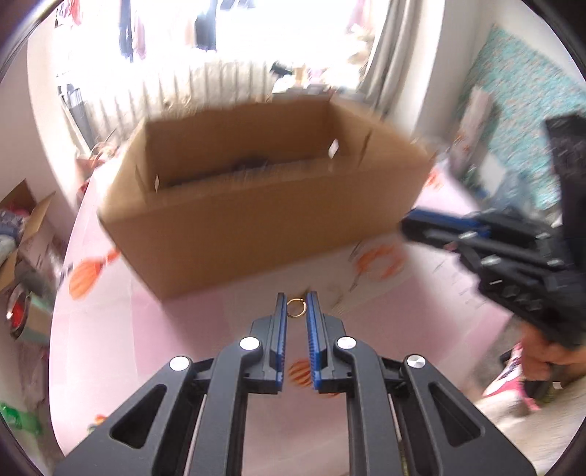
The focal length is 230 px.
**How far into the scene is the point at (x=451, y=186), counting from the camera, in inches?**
The depth is 13.9 in.

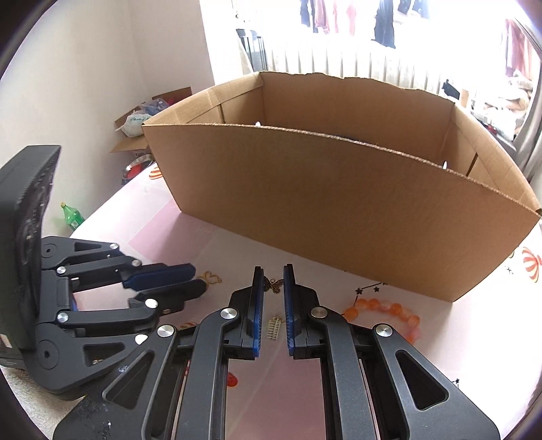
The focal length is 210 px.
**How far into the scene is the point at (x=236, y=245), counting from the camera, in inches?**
The depth is 7.3 in.

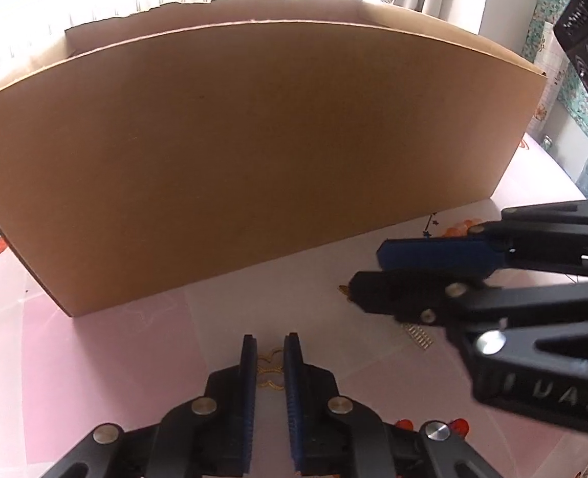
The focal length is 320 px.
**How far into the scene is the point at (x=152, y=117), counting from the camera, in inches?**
The depth is 2.9 in.

